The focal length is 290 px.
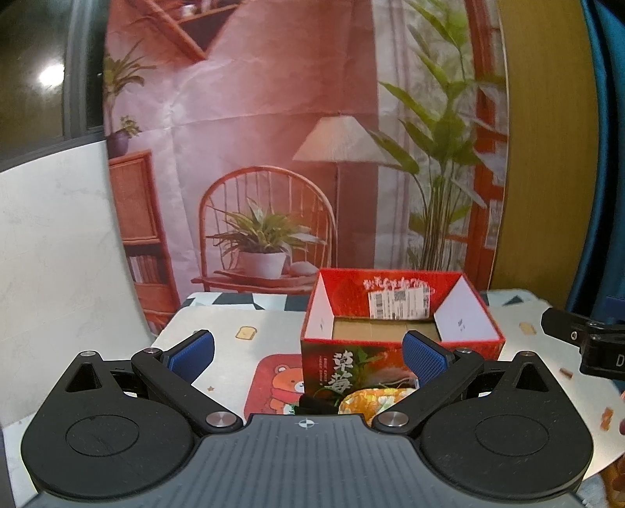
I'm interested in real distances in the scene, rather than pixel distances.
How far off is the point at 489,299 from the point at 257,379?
0.611 meters

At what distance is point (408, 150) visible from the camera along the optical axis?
0.686 metres

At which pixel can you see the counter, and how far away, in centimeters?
[235,343], 57.2 centimeters

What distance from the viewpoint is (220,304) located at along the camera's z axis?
72.4 centimetres

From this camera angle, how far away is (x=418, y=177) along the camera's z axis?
0.714m

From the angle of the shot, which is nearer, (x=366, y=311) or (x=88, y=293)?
(x=366, y=311)

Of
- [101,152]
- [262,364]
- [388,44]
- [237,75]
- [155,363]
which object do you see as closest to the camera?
[155,363]

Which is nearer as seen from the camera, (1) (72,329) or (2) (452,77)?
(2) (452,77)

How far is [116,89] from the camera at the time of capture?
2.156 ft

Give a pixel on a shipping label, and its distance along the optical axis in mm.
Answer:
(399, 305), 585 mm

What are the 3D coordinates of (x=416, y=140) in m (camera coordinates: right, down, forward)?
(0.282, -0.319, 0.672)

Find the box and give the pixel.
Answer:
(399,343)

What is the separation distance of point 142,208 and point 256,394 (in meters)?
0.694

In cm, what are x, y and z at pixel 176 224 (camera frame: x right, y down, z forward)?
(-40.3, -12.0, 83.4)

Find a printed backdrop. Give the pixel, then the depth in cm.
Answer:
(292, 136), 70.4 cm

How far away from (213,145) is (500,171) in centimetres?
80.8

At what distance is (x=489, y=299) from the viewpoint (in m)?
0.671

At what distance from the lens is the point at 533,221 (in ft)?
2.126

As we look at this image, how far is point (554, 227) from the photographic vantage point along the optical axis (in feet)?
1.982

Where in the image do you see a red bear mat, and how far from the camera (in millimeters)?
(277, 382), 475 millimeters

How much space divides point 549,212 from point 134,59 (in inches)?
51.45

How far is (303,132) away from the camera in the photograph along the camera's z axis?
2.284 feet
